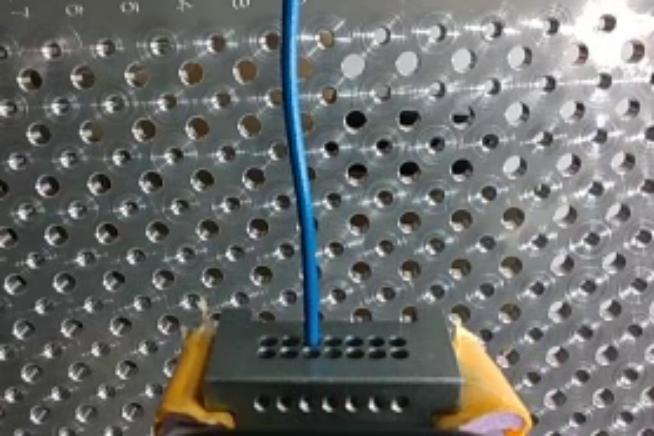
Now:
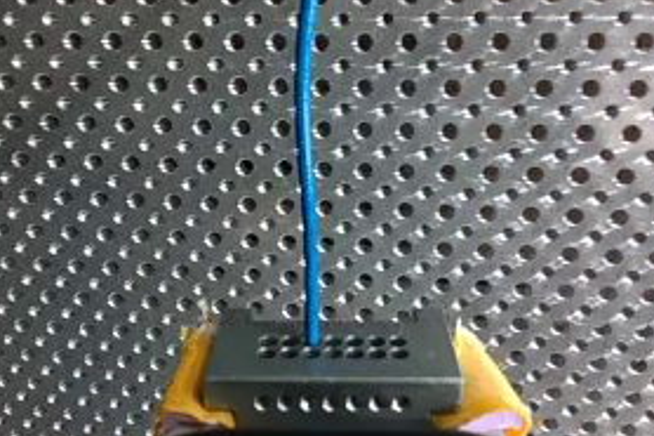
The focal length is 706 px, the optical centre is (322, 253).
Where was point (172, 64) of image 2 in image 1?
out of view
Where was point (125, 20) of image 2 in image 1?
out of view
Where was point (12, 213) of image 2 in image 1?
out of view
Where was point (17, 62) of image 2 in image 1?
out of view
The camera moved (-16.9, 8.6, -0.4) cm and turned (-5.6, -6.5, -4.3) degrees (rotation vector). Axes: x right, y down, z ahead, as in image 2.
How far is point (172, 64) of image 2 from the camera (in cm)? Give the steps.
Match in image 1: out of view, so can't triangulate
Depth ≈ 34.1 cm
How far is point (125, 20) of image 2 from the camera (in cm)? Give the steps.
Match in image 1: out of view, so can't triangulate
Depth ≈ 33.5 cm
